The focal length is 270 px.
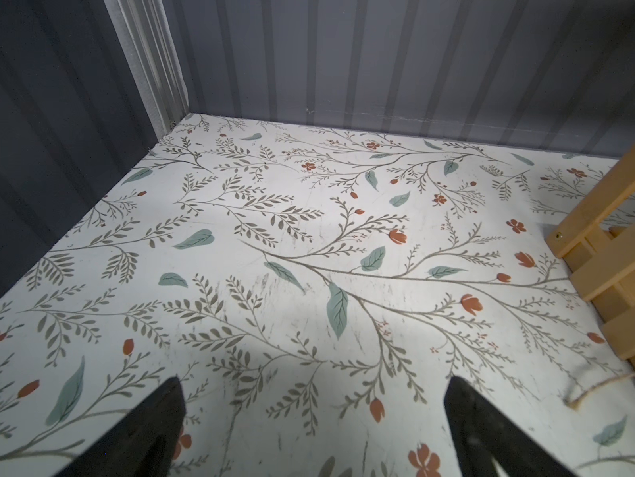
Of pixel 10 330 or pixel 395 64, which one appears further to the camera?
pixel 395 64

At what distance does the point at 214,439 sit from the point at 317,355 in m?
0.068

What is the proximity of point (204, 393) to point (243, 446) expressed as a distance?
34 mm

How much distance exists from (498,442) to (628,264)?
0.190m

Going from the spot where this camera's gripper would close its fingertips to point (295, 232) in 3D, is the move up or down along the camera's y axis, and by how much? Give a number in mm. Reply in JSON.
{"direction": "up", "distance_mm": 55}

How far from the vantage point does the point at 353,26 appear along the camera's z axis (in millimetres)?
320

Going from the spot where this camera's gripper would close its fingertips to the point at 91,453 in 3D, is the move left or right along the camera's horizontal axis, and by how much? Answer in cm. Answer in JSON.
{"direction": "left", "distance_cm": 5.2}

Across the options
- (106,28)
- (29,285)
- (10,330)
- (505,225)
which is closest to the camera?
(10,330)

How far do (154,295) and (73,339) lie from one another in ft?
0.162

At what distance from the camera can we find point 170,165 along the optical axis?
0.953 ft

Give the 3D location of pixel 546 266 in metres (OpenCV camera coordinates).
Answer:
(0.189, 0.022, 0.223)

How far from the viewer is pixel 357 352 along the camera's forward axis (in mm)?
171

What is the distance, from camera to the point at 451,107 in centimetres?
36.9

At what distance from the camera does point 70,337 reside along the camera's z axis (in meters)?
0.167

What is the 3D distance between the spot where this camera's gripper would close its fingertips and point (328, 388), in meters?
0.069

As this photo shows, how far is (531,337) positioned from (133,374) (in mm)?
254

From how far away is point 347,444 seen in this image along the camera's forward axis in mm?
140

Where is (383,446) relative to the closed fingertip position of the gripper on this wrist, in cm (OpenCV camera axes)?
(3.6, 5.1, 4.5)

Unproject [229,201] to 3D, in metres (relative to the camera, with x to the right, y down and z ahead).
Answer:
(-0.085, -0.033, 0.257)

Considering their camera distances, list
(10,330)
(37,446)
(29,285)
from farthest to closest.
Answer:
(29,285) > (10,330) > (37,446)

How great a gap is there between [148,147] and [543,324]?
19.18 inches

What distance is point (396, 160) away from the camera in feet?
1.042

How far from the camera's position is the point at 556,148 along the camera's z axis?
389mm

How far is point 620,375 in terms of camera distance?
0.169 meters

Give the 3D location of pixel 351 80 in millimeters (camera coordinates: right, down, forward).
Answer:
(46, -200, 361)

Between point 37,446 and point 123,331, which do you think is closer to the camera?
point 37,446

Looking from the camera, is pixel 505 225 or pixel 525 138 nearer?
pixel 505 225
